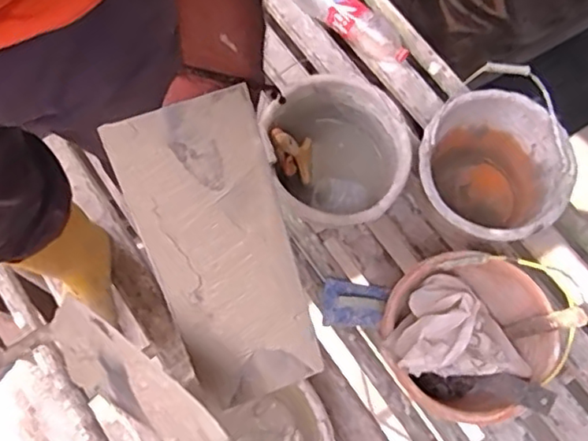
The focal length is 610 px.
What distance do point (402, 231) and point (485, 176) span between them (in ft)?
0.739

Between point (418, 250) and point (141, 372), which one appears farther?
point (418, 250)

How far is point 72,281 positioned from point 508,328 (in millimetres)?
773

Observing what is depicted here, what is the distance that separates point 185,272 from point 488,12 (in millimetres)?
2237

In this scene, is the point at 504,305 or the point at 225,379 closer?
the point at 225,379

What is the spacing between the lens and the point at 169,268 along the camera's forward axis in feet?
1.425

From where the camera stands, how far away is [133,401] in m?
0.415

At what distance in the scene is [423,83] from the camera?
4.507 ft

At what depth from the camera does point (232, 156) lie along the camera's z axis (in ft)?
1.375

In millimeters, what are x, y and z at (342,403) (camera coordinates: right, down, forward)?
(90, 339, 1131)

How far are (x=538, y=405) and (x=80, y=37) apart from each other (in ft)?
2.577

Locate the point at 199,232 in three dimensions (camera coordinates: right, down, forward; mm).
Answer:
(-67, 9, 432)

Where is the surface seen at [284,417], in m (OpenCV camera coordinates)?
(-0.017, 0.350, 1.084)

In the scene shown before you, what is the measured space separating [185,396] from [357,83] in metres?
0.896

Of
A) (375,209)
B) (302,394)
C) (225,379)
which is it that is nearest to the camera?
(225,379)

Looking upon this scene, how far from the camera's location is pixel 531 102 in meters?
1.115

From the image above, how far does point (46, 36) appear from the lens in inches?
20.37

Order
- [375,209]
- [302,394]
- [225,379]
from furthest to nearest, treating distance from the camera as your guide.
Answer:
[375,209], [302,394], [225,379]

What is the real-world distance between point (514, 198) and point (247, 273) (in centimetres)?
96.0

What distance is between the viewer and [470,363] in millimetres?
964

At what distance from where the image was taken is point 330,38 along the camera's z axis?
1410 mm

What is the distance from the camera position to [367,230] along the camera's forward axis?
4.131 feet

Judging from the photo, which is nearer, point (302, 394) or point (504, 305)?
point (302, 394)
